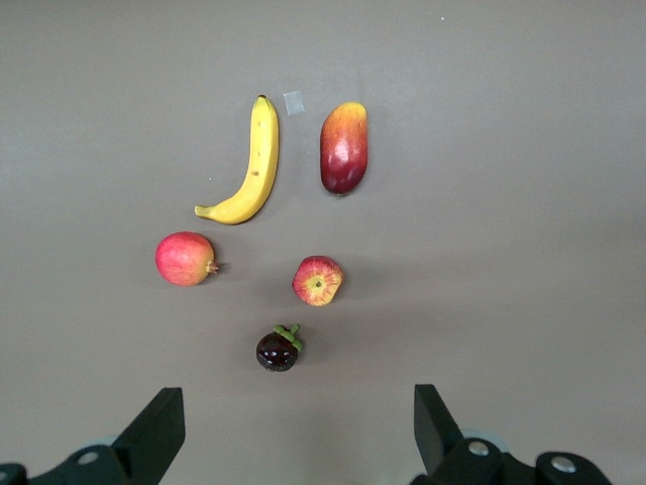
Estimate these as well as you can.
Which way would a fan aimed from the apple at the pinkish-red round fruit at pixel (x=185, y=260) push the air, right or left as seen by the camera?
Answer:
left
To centre the pinkish-red round fruit at pixel (x=185, y=260) in a zoomed-in view, which direction should the image itself be dragged, left or right?
Answer:
right
If grasping right here misses the green cap at pixel (x=287, y=335), was the gripper too far to the right or left in the camera view?
Answer:
right
Scanning upward from the bottom edge of the image, which of the pinkish-red round fruit at pixel (x=185, y=260) or the green cap at pixel (x=287, y=335) do you hit first?
Answer:
the green cap
Reading the photo row by row from the bottom, which of the apple or the oval red-yellow fruit at pixel (x=343, y=148) would you reach first?
Answer:
the apple
